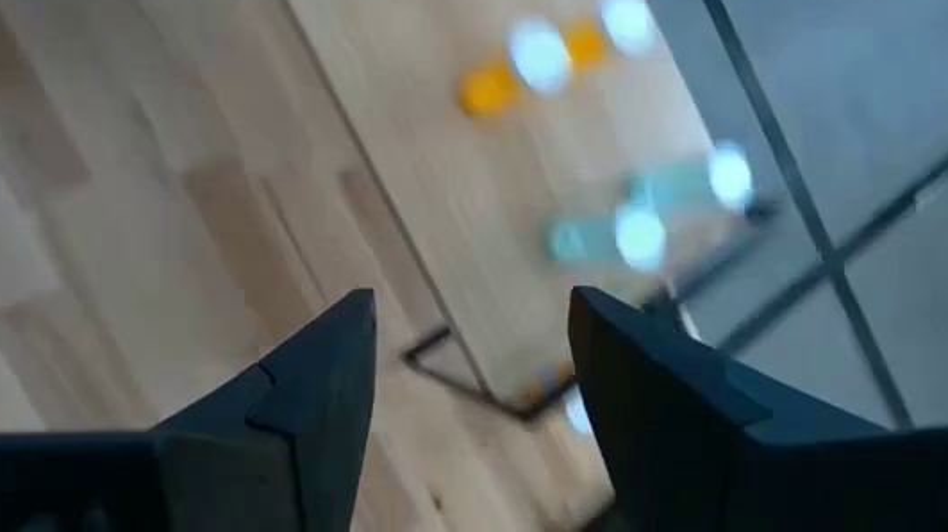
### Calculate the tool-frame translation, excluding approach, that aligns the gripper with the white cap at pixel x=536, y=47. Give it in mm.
34 mm to the right, then 36 mm up

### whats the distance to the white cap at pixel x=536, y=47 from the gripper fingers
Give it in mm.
151 mm

